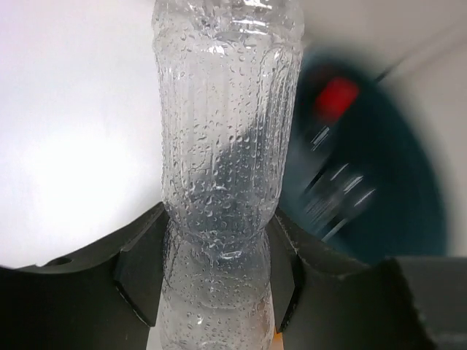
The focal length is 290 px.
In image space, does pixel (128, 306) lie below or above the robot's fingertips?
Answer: below
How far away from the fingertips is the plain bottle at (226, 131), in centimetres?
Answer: 6.0
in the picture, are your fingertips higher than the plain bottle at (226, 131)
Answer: no
